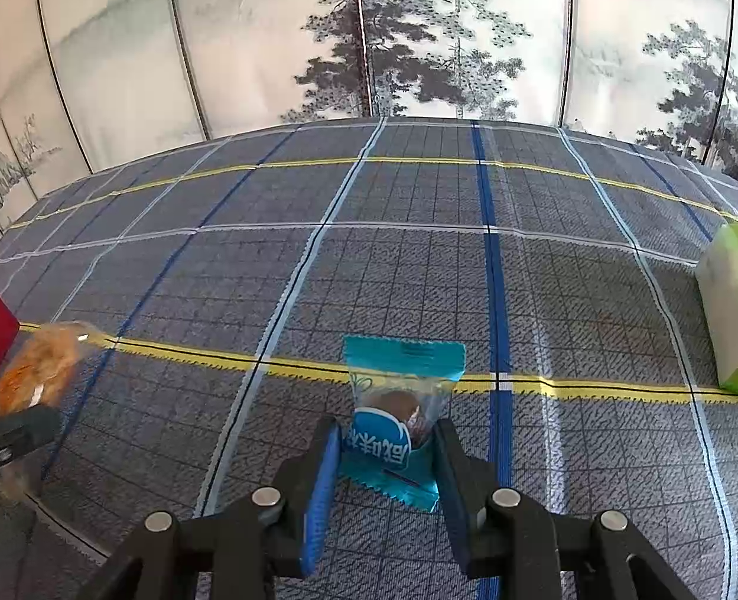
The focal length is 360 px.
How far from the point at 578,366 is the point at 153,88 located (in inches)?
45.30

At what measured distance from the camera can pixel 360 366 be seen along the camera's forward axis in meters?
0.112

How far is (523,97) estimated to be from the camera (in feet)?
2.407

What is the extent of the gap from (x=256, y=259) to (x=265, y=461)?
127 millimetres

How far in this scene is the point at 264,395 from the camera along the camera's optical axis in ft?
0.468

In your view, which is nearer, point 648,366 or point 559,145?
point 648,366

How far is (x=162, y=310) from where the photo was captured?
0.190 metres

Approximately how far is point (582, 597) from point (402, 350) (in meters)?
0.085

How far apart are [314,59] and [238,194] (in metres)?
0.643

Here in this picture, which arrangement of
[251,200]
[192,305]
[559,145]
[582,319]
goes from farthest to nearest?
[559,145] → [251,200] → [192,305] → [582,319]

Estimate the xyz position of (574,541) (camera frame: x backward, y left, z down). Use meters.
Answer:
(-0.055, -0.043, 0.050)

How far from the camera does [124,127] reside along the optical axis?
0.846 metres

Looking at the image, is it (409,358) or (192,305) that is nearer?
(409,358)

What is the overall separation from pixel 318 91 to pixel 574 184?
0.723m

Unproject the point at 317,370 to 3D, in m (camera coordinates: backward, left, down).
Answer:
(-0.149, 0.022, 0.029)

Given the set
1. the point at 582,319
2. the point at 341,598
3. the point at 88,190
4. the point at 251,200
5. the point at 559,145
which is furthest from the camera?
the point at 88,190

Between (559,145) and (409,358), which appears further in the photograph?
(559,145)

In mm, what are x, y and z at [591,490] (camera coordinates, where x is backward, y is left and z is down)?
(-96, -78, 65)

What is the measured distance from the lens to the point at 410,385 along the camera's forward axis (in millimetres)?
104

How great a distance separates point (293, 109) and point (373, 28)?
0.952ft

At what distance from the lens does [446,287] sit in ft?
0.582

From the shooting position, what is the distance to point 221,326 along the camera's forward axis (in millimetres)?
175

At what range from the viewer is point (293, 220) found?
0.785ft
